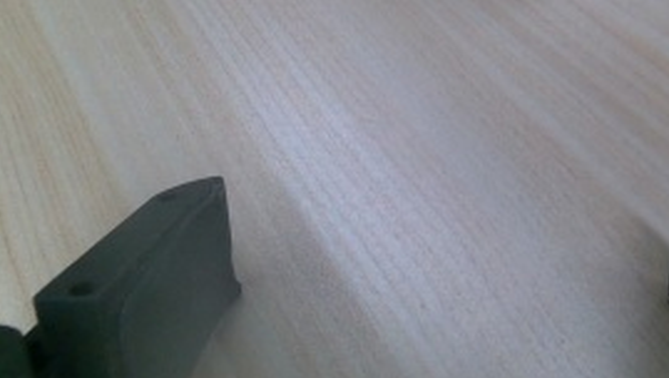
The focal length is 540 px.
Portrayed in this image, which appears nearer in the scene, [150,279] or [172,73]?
[150,279]

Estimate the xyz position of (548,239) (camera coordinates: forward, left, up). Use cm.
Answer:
(10.1, -4.2, -1.0)

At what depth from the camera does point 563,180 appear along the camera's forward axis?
0.350ft

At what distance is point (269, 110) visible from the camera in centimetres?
12.3

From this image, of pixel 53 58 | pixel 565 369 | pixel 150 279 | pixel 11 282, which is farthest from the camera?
pixel 53 58

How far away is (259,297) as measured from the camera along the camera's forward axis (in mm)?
104

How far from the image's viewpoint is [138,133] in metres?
0.124

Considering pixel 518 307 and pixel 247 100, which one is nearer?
pixel 518 307

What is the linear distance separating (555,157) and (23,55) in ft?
0.415

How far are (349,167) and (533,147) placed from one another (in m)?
0.039

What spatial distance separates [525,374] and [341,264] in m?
0.039

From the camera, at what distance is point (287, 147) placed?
0.118 meters

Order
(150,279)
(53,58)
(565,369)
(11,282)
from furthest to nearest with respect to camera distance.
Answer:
(53,58), (11,282), (565,369), (150,279)

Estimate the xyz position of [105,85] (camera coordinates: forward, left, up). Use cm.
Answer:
(13.1, 5.2, 2.4)

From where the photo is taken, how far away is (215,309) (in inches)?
3.58

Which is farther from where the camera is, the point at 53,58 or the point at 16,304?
the point at 53,58

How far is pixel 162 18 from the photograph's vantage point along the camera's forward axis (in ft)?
0.458

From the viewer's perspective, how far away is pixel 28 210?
118mm

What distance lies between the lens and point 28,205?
0.119 metres

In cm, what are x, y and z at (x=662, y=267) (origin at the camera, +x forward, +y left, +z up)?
(9.6, -6.2, -1.5)

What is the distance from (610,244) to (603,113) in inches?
1.23

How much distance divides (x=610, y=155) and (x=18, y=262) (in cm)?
12.1
